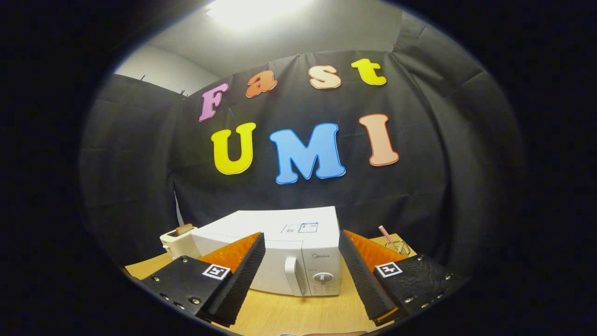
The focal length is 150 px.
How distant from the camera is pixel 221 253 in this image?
95mm

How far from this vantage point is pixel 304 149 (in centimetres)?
70.9

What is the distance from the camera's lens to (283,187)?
73.4 cm

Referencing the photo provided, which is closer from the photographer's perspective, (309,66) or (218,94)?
(309,66)

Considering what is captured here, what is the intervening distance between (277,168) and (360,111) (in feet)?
1.70

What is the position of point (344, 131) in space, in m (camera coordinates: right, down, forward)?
(0.193, -0.228, 0.669)

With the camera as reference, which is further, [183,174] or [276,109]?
[183,174]

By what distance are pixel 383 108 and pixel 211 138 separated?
3.240 feet

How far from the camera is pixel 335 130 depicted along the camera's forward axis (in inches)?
26.68

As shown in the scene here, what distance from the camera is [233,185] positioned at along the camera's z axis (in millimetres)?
779

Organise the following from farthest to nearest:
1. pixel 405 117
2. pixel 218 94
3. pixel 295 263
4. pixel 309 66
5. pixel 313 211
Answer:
pixel 218 94, pixel 309 66, pixel 405 117, pixel 313 211, pixel 295 263

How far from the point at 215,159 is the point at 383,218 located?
0.97 meters

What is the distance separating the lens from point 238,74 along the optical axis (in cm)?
79.4

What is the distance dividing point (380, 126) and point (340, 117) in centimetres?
19.9

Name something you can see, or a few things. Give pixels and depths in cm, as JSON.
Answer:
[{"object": "microwave", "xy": [298, 254], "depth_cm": 25.2}]

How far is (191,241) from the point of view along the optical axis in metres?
0.48

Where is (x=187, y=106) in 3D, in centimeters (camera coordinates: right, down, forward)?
(-92.4, -61.8, 83.9)

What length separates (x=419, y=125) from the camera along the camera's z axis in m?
0.53
